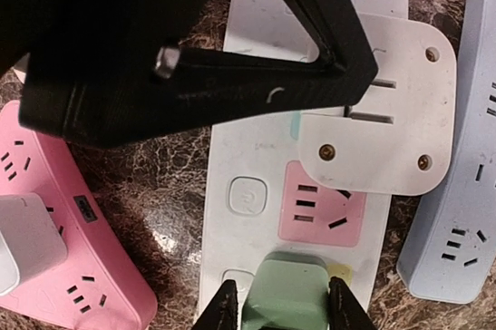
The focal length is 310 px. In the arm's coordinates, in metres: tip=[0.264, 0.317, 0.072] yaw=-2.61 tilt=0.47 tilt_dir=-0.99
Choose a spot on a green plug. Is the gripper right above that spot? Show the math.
Green plug: pixel (299, 296)
Going straight down, the gripper lands at: (283, 292)
Offset right in the picture ≈ 0.005 m
Offset up in the picture ≈ 0.004 m
Picture right, in the arm's axes = (cos(yaw), sin(yaw)) = (cos(-2.61), sin(-2.61)) = (-0.862, -0.507)
Picture up, in the arm's axes = (-sin(yaw), cos(yaw)) = (0.507, -0.862)
Move = offset right * picture right + offset up * picture up = 0.005 * (-0.862, -0.507) + 0.004 * (0.507, -0.862) = (-0.002, -0.006) m
Goal = tip + move = (0.264, 0.317) + (-0.002, -0.006) = (0.262, 0.311) m
Distance to move = sqrt((-0.002)^2 + (-0.006)^2) = 0.006 m
Lined up (within 0.02 m)? 0.006 < 0.02, so yes
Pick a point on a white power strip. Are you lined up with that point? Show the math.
White power strip: pixel (258, 143)
Going straight down, the gripper lands at: (283, 292)
Offset right in the picture ≈ -0.010 m
Offset up in the picture ≈ 0.049 m
Picture right, in the arm's axes = (cos(yaw), sin(yaw)) = (cos(-2.61), sin(-2.61)) = (-0.862, -0.507)
Picture up, in the arm's axes = (-sin(yaw), cos(yaw)) = (0.507, -0.862)
Move = offset right * picture right + offset up * picture up = -0.010 * (-0.862, -0.507) + 0.049 * (0.507, -0.862) = (0.033, -0.037) m
Goal = tip + move = (0.264, 0.317) + (0.033, -0.037) = (0.297, 0.280) m
Distance to move = sqrt(0.033^2 + (-0.037)^2) = 0.050 m
Lined up (within 0.02 m)? 0.050 >= 0.02, so no
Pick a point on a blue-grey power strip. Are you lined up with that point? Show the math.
Blue-grey power strip: pixel (481, 152)
Going straight down, the gripper lands at: (283, 292)
Offset right in the picture ≈ 0.089 m
Offset up in the picture ≈ 0.043 m
Picture right, in the arm's axes = (cos(yaw), sin(yaw)) = (cos(-2.61), sin(-2.61)) = (-0.862, -0.507)
Picture up, in the arm's axes = (-sin(yaw), cos(yaw)) = (0.507, -0.862)
Move = offset right * picture right + offset up * picture up = 0.089 * (-0.862, -0.507) + 0.043 * (0.507, -0.862) = (-0.055, -0.082) m
Goal = tip + move = (0.264, 0.317) + (-0.055, -0.082) = (0.209, 0.235) m
Distance to move = sqrt((-0.055)^2 + (-0.082)^2) = 0.099 m
Lined up (within 0.02 m)? 0.099 >= 0.02, so no
